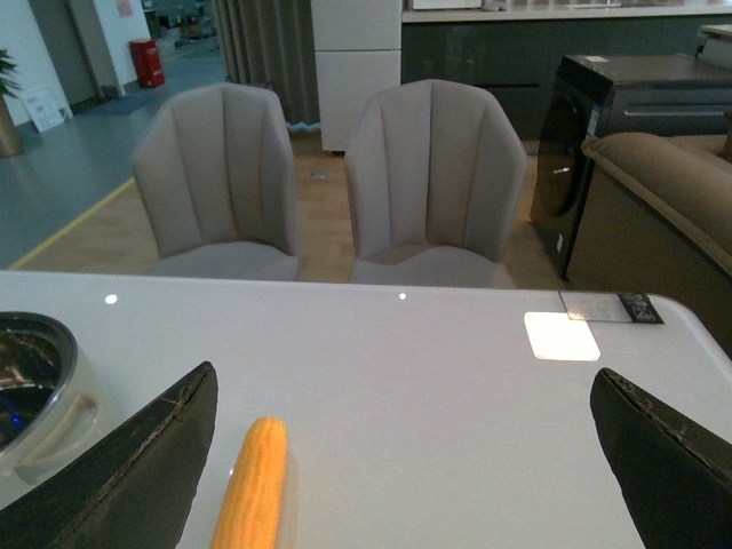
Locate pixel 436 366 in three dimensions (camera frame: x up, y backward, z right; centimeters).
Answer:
(-11.6, -60.8, 9.3)

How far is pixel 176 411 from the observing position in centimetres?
8.1

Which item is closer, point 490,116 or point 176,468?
point 176,468

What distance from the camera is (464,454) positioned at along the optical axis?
0.489 m

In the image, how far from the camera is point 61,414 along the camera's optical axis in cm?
37.6

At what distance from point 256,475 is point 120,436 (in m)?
0.381

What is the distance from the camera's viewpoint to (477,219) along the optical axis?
1.194m

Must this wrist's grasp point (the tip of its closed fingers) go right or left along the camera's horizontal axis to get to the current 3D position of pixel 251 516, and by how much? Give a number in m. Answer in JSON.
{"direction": "left", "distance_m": 0.105}

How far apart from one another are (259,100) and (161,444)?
3.932 ft

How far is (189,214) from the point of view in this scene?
130.6cm

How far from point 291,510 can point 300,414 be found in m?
0.121

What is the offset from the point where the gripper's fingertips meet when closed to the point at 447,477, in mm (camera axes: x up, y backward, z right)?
(-180, -365, 75)

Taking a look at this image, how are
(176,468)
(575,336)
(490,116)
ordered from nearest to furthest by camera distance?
(176,468)
(575,336)
(490,116)

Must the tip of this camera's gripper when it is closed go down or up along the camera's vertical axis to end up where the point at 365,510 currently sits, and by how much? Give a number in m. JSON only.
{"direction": "down", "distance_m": 0.196}

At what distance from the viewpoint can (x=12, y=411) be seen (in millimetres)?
459

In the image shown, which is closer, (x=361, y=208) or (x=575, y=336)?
(x=575, y=336)

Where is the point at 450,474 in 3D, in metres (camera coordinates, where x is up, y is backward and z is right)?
(-0.201, -0.469, 0.086)

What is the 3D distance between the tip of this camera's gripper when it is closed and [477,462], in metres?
0.432

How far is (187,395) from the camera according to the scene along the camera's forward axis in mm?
86

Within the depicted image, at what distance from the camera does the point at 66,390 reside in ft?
1.267

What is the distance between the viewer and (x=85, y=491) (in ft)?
0.209

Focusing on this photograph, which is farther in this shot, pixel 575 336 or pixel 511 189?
pixel 511 189

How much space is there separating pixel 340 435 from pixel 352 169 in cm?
77.3

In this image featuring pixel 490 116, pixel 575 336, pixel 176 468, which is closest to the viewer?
pixel 176 468

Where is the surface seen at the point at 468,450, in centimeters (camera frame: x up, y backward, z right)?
(-18.6, -49.5, 11.1)

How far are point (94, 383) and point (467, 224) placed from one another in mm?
990

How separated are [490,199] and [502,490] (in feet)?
2.708
